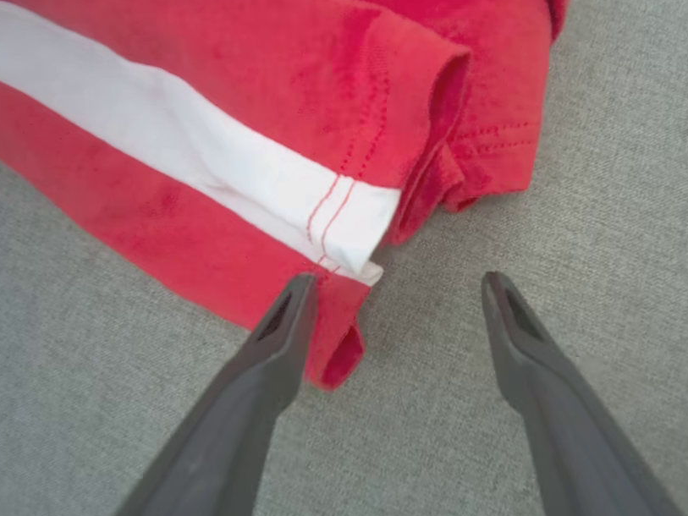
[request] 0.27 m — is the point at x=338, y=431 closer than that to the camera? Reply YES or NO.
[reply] YES.
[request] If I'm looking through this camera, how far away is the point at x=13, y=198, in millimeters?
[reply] Close to 163 mm.
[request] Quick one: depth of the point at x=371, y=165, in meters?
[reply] 0.092 m or so.
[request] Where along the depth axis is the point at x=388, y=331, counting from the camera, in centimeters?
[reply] The camera is 12.3 cm from the point at x=388, y=331.
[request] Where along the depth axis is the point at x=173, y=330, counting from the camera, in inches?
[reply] The point at x=173, y=330 sits about 5.6 in away.
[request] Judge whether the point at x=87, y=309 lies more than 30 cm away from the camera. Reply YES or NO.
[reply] NO.
